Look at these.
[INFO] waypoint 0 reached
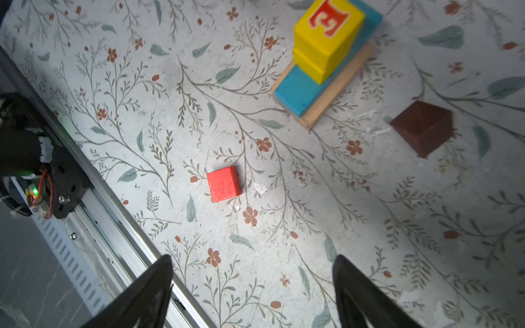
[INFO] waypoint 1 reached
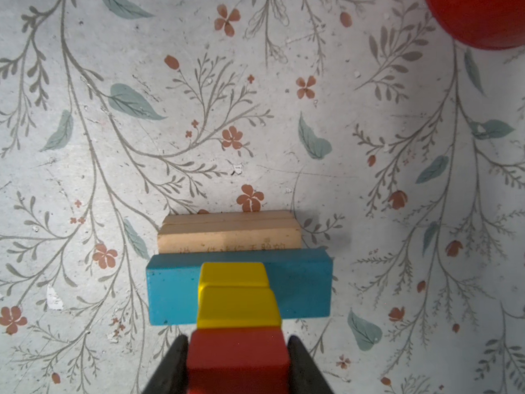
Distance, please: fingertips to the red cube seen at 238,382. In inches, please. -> 0.7 in
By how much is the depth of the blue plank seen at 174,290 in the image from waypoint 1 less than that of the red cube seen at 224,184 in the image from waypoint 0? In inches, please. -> 2.4 in
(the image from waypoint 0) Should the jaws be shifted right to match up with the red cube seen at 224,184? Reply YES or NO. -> NO
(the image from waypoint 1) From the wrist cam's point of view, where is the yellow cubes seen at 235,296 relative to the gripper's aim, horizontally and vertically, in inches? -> Right by 0.0 in, up by 0.3 in
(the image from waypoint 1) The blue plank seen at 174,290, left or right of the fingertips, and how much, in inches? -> Left by 1.1 in
